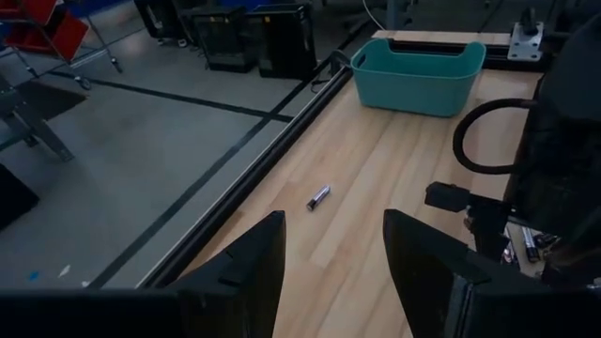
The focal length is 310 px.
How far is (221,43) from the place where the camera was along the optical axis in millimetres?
2768

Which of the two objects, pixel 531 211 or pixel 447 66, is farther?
pixel 447 66

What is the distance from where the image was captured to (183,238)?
0.38 meters

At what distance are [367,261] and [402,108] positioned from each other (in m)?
0.30

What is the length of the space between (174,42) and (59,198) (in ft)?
8.57

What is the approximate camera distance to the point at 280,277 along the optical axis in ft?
0.30

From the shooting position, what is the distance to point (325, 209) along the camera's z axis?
15.84 inches

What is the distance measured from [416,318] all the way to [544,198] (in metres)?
0.20

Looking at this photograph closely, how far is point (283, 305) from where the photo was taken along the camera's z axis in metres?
0.32

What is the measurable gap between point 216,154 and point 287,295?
1704 millimetres

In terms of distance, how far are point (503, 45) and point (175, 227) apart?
149.4 centimetres

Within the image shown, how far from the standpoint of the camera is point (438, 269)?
0.226ft

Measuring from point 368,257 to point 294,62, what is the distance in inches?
93.06

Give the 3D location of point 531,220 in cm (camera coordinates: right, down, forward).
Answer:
(17.6, 3.7, 23.0)

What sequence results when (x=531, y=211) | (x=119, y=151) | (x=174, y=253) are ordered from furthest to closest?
(x=119, y=151)
(x=174, y=253)
(x=531, y=211)

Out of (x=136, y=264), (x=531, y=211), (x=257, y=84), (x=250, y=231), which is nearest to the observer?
(x=250, y=231)

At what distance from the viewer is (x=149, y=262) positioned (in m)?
1.40

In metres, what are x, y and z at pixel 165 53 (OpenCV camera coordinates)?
(-1.603, -1.391, 3.541)

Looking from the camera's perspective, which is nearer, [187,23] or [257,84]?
[257,84]

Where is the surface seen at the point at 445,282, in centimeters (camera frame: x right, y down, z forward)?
(3.1, 2.4, 6.6)

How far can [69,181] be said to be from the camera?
1.98m

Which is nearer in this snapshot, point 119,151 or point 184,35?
point 119,151

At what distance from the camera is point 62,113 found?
278.1 cm
